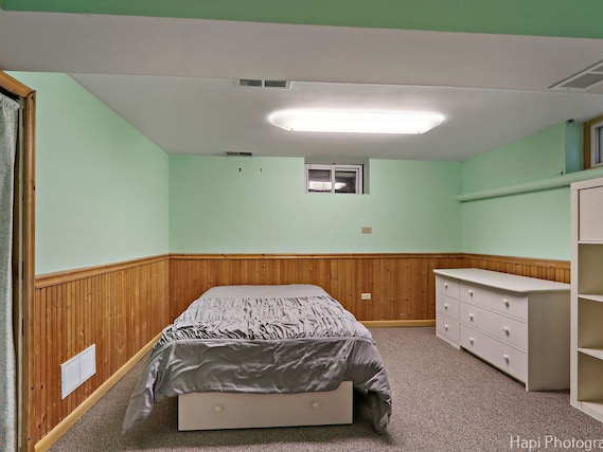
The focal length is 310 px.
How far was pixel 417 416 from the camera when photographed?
2.20m

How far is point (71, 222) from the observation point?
6.71 feet

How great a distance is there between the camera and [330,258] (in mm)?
4259

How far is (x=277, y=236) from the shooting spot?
4.22 m

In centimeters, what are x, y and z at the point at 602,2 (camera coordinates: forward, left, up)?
(136, -130, 97)

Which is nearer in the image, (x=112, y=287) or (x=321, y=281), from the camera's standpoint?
(x=112, y=287)

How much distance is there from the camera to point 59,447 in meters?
1.84

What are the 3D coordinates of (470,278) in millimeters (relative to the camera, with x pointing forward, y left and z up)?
(3243, -1753, -553)

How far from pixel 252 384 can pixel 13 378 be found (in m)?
1.28

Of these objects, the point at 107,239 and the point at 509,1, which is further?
the point at 107,239

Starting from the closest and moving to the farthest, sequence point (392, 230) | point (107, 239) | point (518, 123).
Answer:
point (107, 239), point (518, 123), point (392, 230)

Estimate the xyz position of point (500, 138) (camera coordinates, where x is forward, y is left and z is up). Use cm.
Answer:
(339, -216, 96)

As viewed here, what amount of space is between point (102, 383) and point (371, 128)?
3.15 meters

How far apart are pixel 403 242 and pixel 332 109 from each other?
248 centimetres

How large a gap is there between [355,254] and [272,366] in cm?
251

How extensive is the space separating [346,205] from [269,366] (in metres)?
2.72

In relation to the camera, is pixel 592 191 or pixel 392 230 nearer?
pixel 592 191

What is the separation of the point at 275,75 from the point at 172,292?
10.9 ft

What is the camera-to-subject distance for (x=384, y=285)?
14.1 ft

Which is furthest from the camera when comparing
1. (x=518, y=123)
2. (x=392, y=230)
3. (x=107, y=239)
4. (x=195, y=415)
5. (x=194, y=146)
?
(x=392, y=230)

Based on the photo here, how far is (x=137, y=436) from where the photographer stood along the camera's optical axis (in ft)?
6.38

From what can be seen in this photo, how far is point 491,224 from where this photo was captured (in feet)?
12.8

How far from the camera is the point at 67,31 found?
4.08 ft
